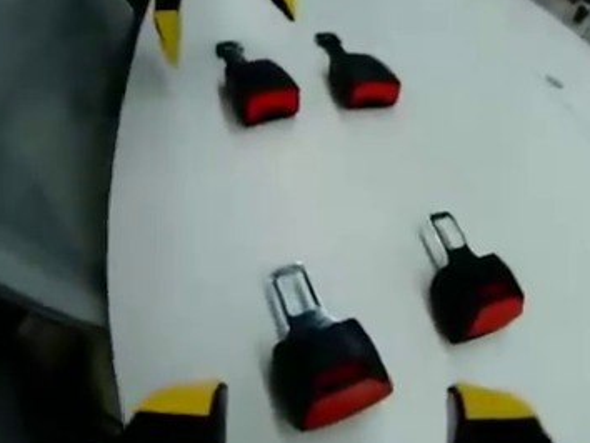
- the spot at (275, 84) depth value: 264 mm
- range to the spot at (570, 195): 274 mm
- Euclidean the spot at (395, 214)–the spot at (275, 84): 137 mm
